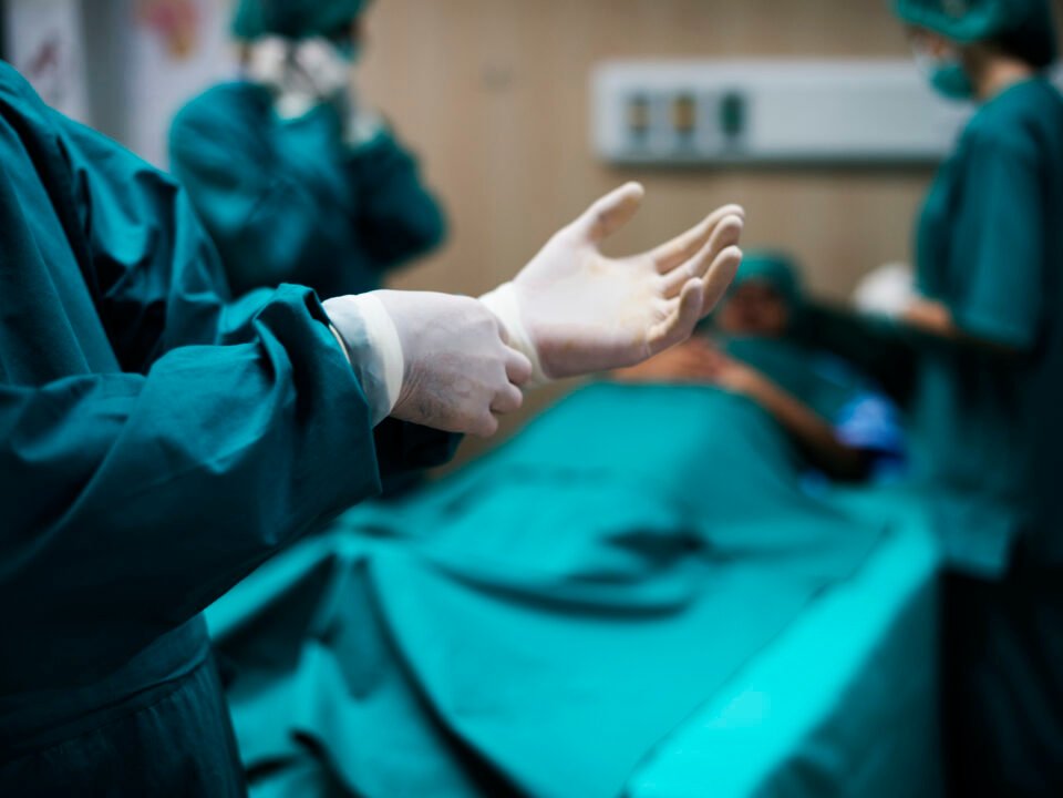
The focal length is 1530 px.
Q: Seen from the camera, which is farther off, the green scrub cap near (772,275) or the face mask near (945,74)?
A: green scrub cap
